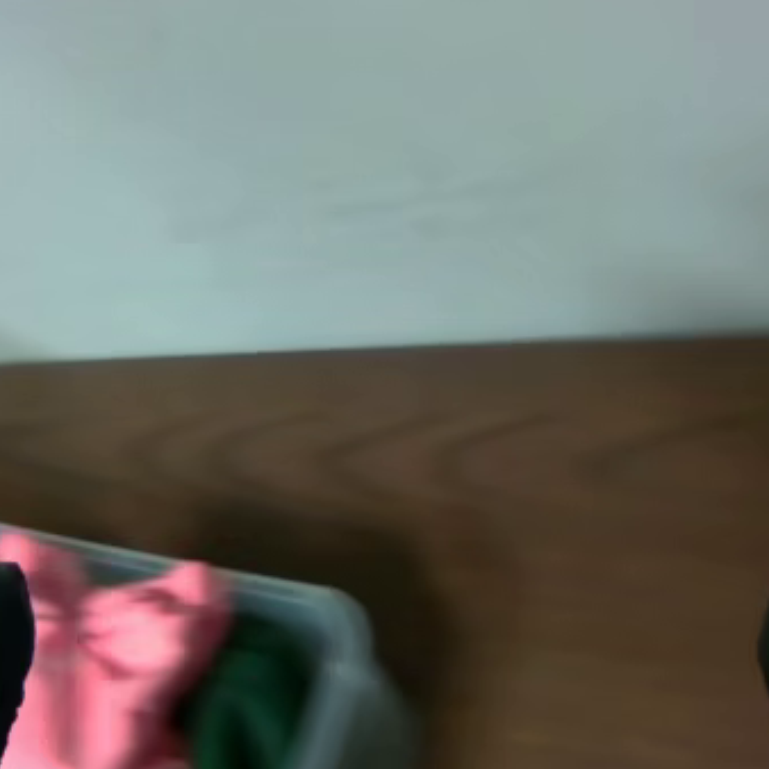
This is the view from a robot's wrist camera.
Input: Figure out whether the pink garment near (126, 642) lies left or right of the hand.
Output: Looks like left.
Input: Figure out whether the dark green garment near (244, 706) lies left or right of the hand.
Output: Looks like left.
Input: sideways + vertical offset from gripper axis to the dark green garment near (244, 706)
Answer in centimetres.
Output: The gripper should go 6.9 centimetres left and 20.6 centimetres down.
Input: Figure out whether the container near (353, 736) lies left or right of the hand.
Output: Looks like left.
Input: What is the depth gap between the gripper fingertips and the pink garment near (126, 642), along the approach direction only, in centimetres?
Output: Something like 16.9 centimetres.
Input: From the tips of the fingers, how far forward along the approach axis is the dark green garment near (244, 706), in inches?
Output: Approximately 6.4 inches.
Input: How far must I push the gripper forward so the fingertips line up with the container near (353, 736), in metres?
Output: 0.180 metres forward.
